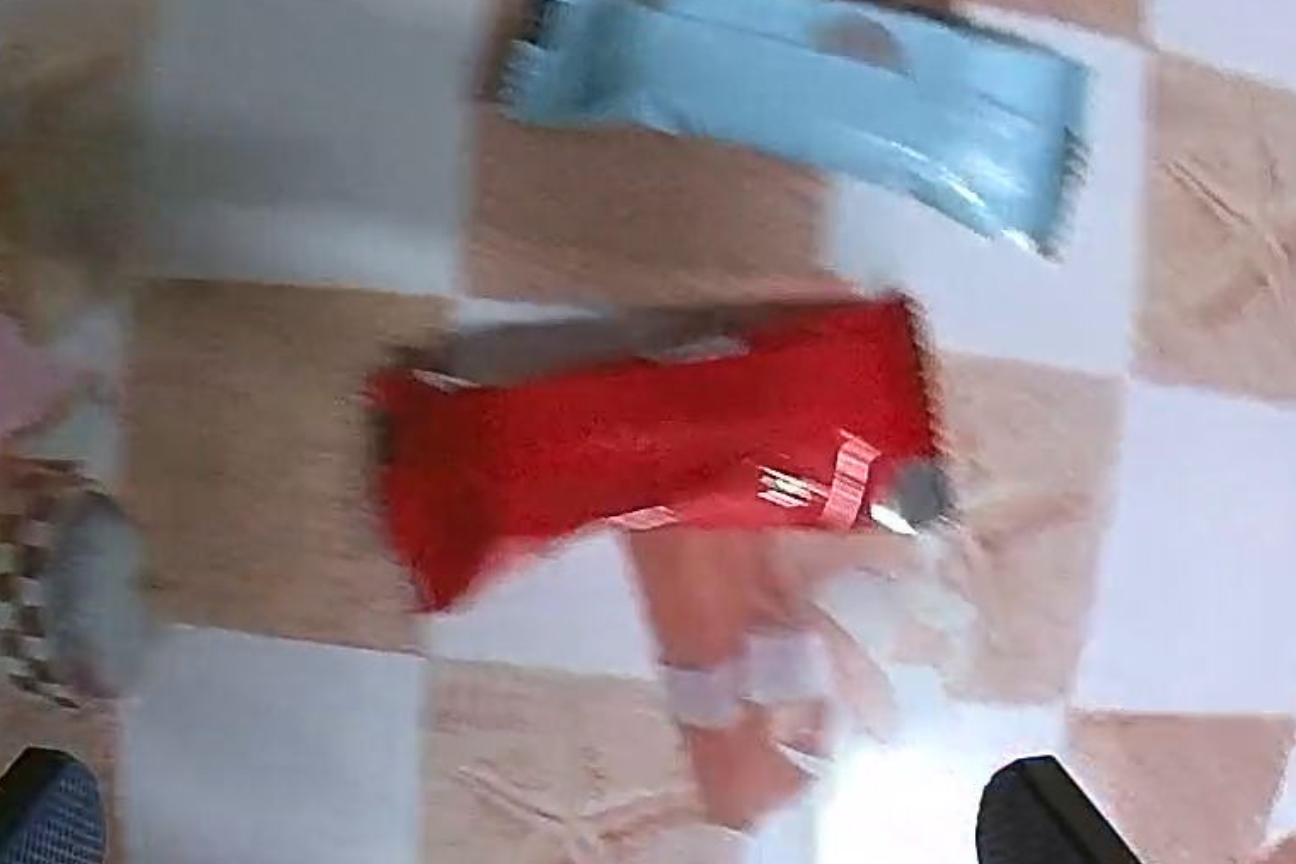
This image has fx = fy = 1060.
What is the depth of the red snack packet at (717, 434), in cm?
18.6
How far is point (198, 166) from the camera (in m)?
0.19
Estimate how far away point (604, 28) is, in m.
0.17
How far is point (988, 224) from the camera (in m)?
0.17
